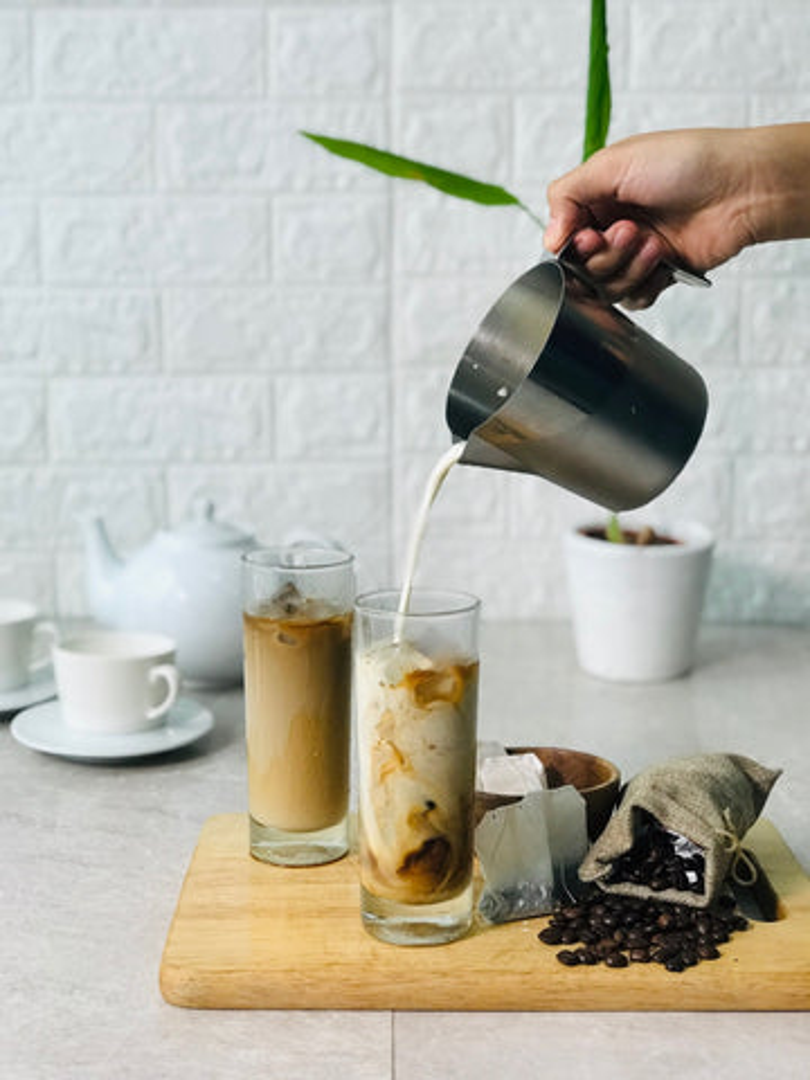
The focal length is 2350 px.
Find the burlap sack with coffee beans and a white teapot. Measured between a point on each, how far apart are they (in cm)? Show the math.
Burlap sack with coffee beans: pixel (687, 815), depth ≈ 108.8 cm
White teapot: pixel (176, 592), depth ≈ 149.0 cm
Gap across the image ≈ 29.1 cm
Depth gap = 149.0 - 108.8 = 40.2 cm
Total distance = sqrt(gap across the image^2 + depth gap^2) = sqrt(29.1^2 + 40.2^2) = 49.6 cm
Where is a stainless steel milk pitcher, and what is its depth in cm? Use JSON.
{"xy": [574, 392], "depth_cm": 110.9}
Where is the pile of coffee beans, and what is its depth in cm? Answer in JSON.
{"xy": [640, 932], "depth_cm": 104.9}
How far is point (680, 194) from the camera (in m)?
1.29
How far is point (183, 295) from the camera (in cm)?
169.9
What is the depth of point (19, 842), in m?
1.20
